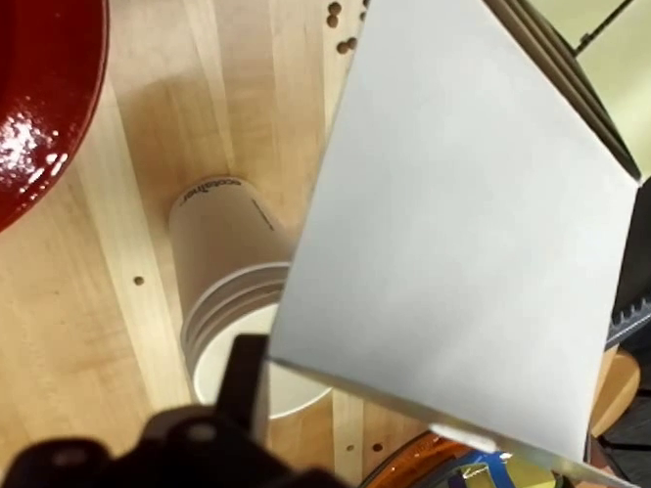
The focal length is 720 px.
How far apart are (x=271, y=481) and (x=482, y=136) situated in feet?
0.467

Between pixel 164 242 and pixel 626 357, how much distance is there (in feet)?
3.766

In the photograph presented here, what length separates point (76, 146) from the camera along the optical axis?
0.328 meters

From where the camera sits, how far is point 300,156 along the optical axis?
15.89 inches

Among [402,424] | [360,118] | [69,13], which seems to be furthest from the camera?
[402,424]

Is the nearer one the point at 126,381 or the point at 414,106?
the point at 414,106

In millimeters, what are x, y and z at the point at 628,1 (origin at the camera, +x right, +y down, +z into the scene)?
(89, -71, 213)

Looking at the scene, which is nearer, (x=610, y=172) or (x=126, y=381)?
(x=610, y=172)

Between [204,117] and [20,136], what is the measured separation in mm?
88

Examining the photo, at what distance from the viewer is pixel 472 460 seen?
0.611m

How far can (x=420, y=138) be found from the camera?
7.76 inches

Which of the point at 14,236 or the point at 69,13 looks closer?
the point at 69,13

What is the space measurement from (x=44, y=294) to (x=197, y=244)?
0.111m

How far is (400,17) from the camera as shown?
0.608 feet

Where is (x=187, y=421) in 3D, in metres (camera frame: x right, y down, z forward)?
(-0.022, 0.028, 0.113)

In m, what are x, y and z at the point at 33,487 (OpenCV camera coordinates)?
(-0.040, 0.033, 0.096)

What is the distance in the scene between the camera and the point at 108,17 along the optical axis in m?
0.299

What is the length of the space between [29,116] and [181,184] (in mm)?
90

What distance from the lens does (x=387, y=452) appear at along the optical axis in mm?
627

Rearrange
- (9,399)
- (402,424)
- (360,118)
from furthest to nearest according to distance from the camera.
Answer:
1. (402,424)
2. (9,399)
3. (360,118)

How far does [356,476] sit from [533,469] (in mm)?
154

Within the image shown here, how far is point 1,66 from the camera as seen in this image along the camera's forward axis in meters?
0.309

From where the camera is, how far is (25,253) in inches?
15.04
